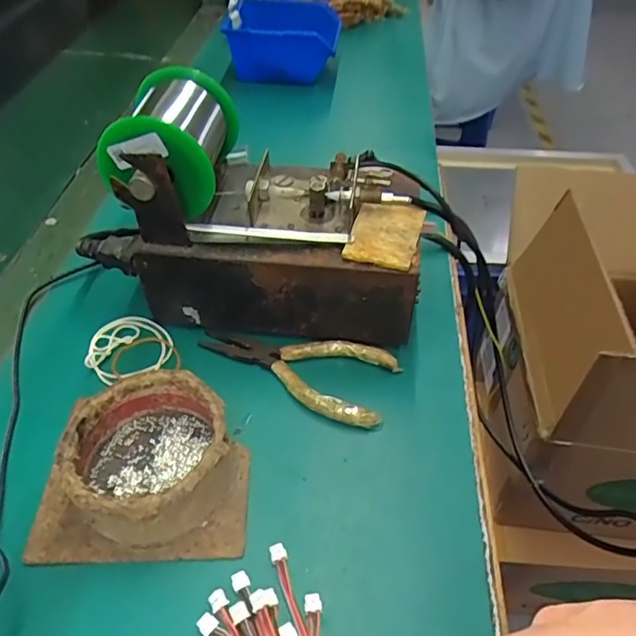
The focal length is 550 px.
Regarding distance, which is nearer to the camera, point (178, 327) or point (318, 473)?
point (318, 473)

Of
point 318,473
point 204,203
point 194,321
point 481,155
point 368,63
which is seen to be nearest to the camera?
point 318,473

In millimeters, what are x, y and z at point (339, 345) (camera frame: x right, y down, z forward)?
(14, 18, 363)

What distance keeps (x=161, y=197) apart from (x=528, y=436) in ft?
1.883

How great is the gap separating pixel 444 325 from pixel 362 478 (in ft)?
0.439

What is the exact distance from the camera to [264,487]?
0.302m

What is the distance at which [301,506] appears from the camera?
11.63 inches

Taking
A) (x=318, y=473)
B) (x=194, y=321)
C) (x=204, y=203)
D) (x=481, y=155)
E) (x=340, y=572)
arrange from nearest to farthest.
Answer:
1. (x=340, y=572)
2. (x=318, y=473)
3. (x=204, y=203)
4. (x=194, y=321)
5. (x=481, y=155)

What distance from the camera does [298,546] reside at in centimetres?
28.0

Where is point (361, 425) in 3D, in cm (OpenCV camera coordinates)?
(2.6, 6.4, 32.8)

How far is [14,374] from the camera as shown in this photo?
354mm

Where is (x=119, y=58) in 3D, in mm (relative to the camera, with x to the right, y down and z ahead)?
(-263, -343, 724)

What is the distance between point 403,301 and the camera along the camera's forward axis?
1.106ft

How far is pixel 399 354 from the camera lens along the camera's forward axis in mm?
367

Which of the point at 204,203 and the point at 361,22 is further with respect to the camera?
the point at 361,22

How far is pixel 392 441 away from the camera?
1.076 ft

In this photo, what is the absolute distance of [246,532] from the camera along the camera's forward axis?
0.284 metres

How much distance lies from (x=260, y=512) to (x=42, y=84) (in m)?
0.664

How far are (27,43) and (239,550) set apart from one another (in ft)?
3.614

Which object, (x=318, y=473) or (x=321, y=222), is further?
(x=321, y=222)

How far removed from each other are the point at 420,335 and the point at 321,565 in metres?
0.168

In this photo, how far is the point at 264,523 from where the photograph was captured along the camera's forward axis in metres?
0.287

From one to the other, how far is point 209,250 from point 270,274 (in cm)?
4.1
